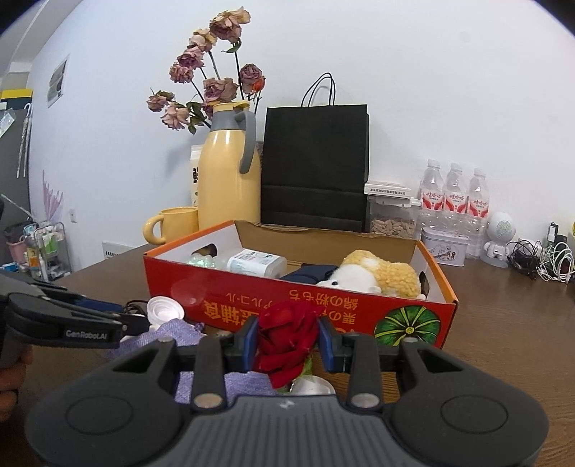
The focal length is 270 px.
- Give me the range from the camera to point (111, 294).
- 33.0cm.
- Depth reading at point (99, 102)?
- 92.5cm.
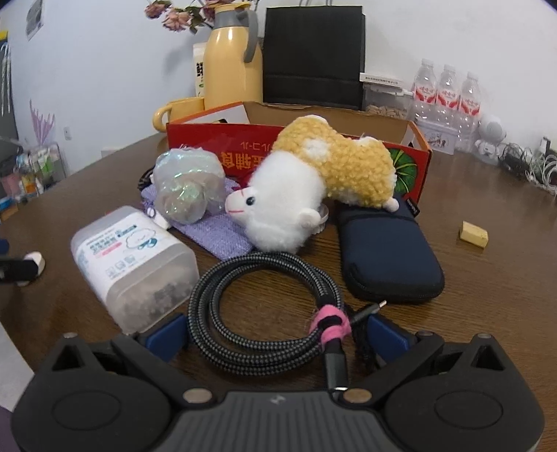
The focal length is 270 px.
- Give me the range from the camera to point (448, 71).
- 51.7cm.
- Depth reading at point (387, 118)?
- 43.8cm.
